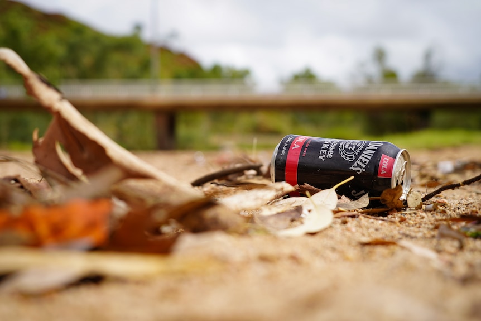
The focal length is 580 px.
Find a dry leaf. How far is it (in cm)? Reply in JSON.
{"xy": [407, 246], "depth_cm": 39.4}
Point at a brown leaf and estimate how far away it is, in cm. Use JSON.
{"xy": [140, 234], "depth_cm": 36.0}
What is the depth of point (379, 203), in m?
0.520
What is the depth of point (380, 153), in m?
0.510
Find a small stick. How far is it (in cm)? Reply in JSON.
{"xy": [226, 173], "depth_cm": 60.8}
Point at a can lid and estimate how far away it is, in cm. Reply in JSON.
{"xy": [402, 172], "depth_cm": 52.6}
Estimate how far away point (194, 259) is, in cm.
34.9
